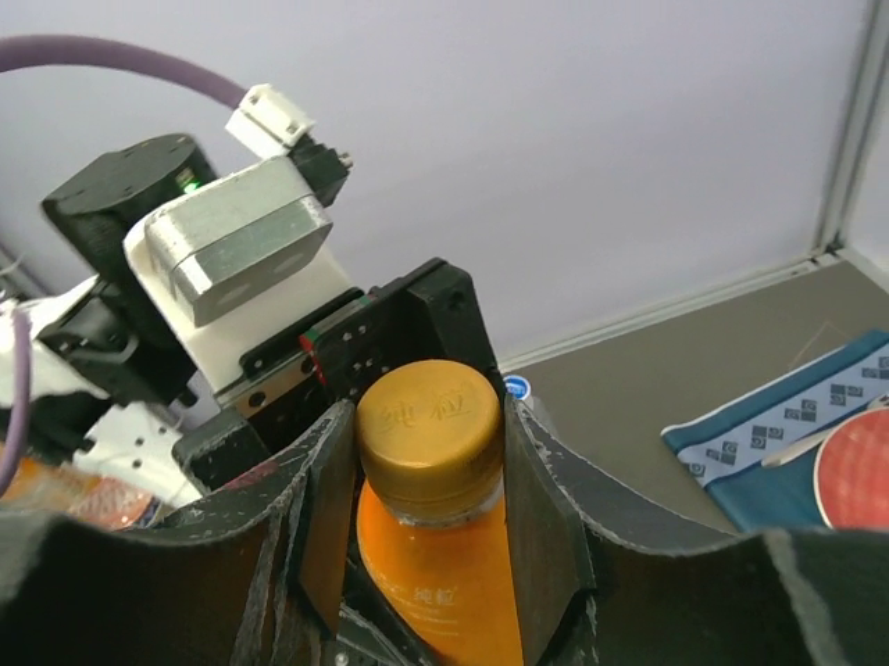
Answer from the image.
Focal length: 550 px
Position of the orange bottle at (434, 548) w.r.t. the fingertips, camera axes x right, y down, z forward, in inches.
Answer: (0.0, 1.5, 0.0)
